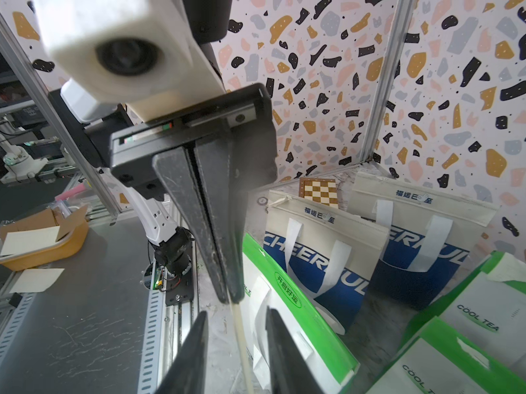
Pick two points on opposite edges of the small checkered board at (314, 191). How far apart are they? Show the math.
Physical size: about 12.0 cm
Endpoints: (299, 191), (337, 193)
Size in the image = sqrt((337 - 299)^2 + (193 - 191)^2) = 38 px
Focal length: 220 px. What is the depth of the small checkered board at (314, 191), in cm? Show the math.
Depth = focal length * physical size / size in the image = 220 * 12.0 / 38 = 69.5 cm
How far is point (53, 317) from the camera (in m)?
0.570
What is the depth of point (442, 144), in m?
0.618
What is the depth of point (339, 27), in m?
0.638
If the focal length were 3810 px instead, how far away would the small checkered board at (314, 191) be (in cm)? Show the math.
Depth = focal length * physical size / size in the image = 3810 * 12.0 / 38 = 1203.2 cm
